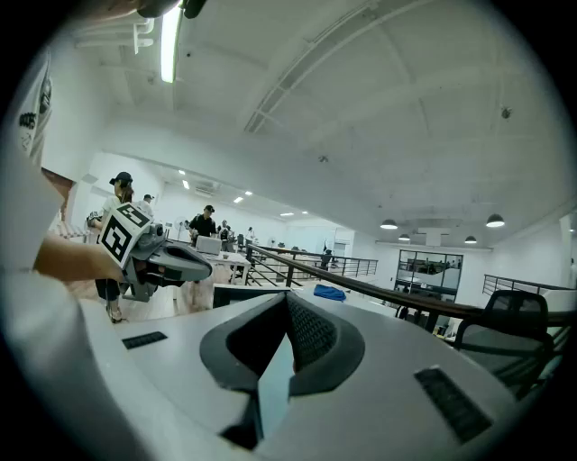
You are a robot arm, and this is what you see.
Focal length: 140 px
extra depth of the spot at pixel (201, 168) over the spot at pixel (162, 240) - 2131 mm
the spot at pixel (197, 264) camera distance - 211 mm
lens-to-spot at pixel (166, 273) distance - 174 mm
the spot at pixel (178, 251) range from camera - 223 mm
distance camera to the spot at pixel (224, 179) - 2619 mm
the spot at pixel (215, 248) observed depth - 2363 mm
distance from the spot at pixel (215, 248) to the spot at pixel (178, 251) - 2469 mm
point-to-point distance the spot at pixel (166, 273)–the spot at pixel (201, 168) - 2948 mm
